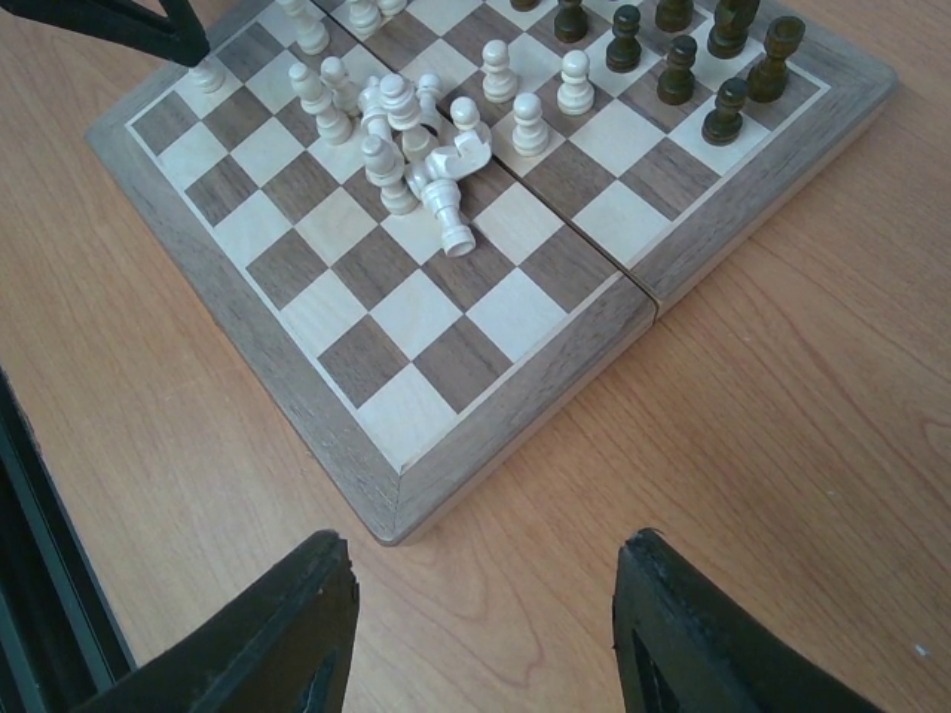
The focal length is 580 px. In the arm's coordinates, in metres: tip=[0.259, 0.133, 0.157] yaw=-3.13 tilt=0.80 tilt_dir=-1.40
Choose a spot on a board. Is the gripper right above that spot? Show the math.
Board: at (413, 363)
Spot straight below the gripper: (541, 559)
Offset right in the image ≈ -0.048 m
Offset up in the image ≈ 0.077 m
Image right, in the arm's axes = (cos(yaw), sin(yaw)) = (cos(-3.13), sin(-3.13)) = (-1.000, -0.012)
Image up, in the arm's axes = (-sin(yaw), cos(yaw)) = (0.012, -1.000)
Move = offset right * image right + offset up * image up = -0.048 * (-1.000, -0.012) + 0.077 * (0.012, -1.000) = (0.049, -0.076) m
Target = tip + move = (0.259, 0.133) + (0.049, -0.076) = (0.308, 0.057) m
Length of the move = sqrt(0.049^2 + (-0.076)^2) = 0.090 m
Lined up (within 0.02 m)? 0.090 >= 0.02, so no
